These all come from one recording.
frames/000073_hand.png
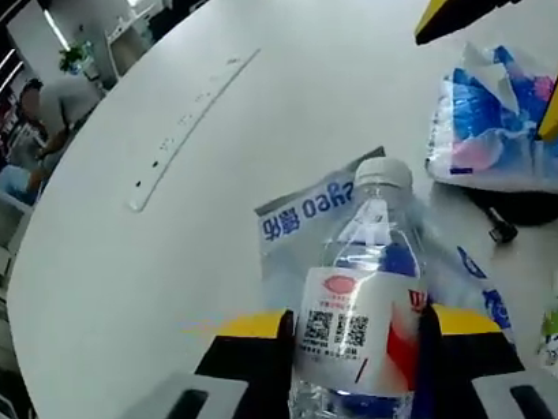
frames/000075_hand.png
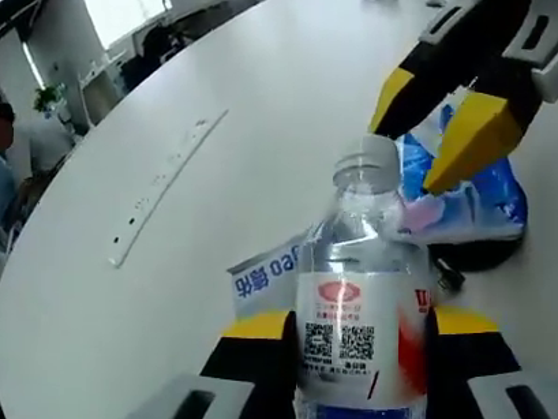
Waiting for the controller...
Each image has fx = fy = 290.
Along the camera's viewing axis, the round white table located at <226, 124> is 42 cm out.
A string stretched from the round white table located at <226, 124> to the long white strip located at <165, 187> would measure 13 cm.
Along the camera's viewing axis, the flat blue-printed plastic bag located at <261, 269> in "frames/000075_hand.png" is 21 cm out.
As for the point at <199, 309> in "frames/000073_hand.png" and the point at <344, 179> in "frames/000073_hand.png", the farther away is the point at <199, 309> in "frames/000073_hand.png".
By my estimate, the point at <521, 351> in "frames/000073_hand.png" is 10 cm from the camera.
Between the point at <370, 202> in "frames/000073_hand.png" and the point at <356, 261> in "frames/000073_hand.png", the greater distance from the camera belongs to the point at <370, 202> in "frames/000073_hand.png".
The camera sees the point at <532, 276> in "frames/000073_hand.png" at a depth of 12 cm.
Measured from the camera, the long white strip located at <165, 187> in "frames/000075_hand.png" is 37 cm away.
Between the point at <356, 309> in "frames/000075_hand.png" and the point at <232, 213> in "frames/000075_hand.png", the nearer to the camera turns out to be the point at <356, 309> in "frames/000075_hand.png".
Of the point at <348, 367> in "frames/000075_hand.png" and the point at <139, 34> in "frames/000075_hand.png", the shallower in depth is the point at <348, 367> in "frames/000075_hand.png".
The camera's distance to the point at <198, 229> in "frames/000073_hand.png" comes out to 25 cm.
